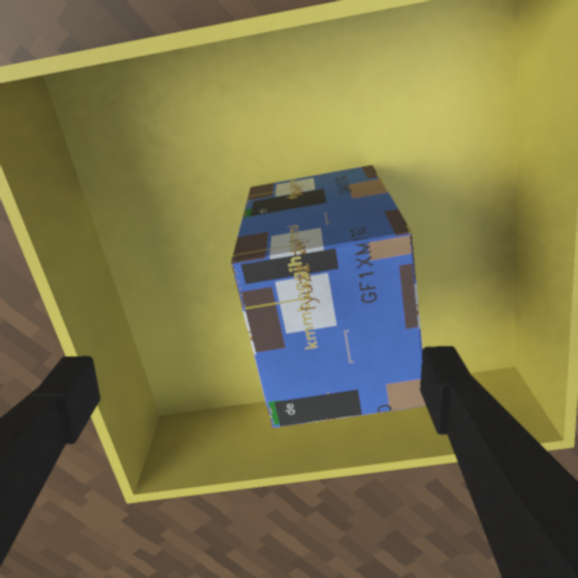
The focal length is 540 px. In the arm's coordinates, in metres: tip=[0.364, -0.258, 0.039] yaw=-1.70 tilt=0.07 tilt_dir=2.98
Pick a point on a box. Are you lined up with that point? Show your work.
Box: pixel (329, 297)
Where the gripper would land: (265, 301)
Error right in the picture ≈ 0.020 m
Error up in the picture ≈ 0.001 m
Picture right, in the arm's axes = (cos(yaw), sin(yaw)) = (cos(-1.70), sin(-1.70)) = (-0.129, -0.992)
Picture up, in the arm's axes = (-sin(yaw), cos(yaw)) = (0.992, -0.129)
Move = error right * picture right + error up * picture up = 0.020 * (-0.129, -0.992) + 0.001 * (0.992, -0.129) = (-0.002, -0.020) m
Goal = tip + move = (0.364, -0.258) + (-0.002, -0.020) = (0.362, -0.278) m
Distance to move = sqrt((-0.002)^2 + (-0.020)^2) = 0.02010 m
Lined up (within 0.02 m)? 0.02010 >= 0.02, so no
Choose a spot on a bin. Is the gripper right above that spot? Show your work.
Bin: pixel (281, 105)
Where the gripper would land: (265, 301)
Error right in the picture ≈ 0.005 m
Error up in the picture ≈ 0.045 m
Picture right, in the arm's axes = (cos(yaw), sin(yaw)) = (cos(-1.70), sin(-1.70)) = (-0.129, -0.992)
Picture up, in the arm's axes = (-sin(yaw), cos(yaw)) = (0.992, -0.129)
Move = error right * picture right + error up * picture up = 0.005 * (-0.129, -0.992) + 0.045 * (0.992, -0.129) = (0.044, -0.011) m
Goal = tip + move = (0.364, -0.258) + (0.044, -0.011) = (0.408, -0.269) m
Distance to move = sqrt(0.044^2 + (-0.011)^2) = 0.045 m
Lined up (within 0.02 m)? 0.045 >= 0.02, so no
